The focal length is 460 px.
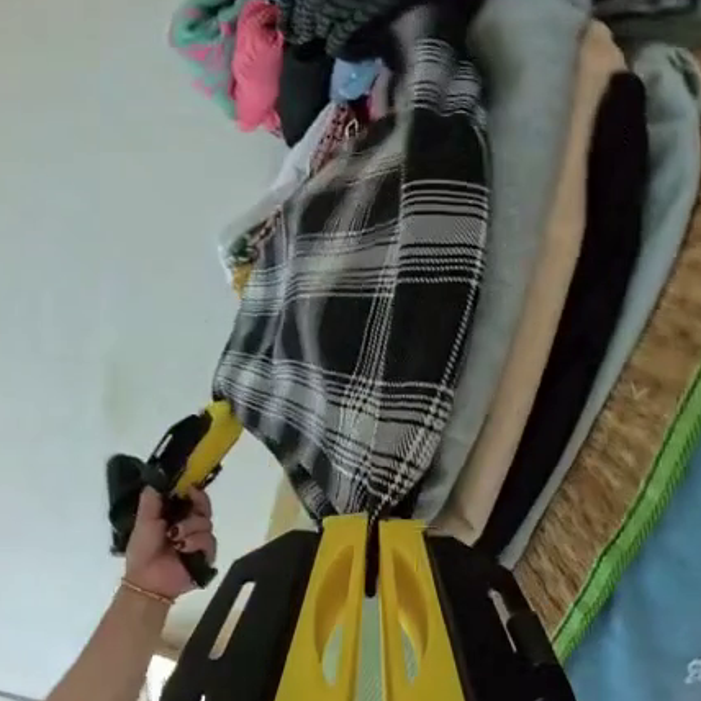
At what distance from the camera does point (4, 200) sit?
84.5 centimetres

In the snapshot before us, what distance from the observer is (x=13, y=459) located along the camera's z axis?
3.196ft

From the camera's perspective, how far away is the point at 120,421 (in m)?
1.00

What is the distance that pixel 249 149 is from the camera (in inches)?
35.66

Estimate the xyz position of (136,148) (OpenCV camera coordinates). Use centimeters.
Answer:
(-41.0, -43.4, 86.8)

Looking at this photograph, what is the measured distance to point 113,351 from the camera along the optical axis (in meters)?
0.96

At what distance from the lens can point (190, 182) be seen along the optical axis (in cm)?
90.3

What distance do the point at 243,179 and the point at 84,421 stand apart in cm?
63.8

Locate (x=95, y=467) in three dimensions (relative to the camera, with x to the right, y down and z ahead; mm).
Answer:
(-631, 244, 1013)

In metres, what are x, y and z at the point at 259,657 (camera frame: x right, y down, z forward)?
(-0.016, 0.051, 0.064)

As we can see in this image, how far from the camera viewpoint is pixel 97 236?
898 mm

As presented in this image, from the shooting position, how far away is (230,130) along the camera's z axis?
35.01 inches

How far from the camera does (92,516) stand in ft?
3.42
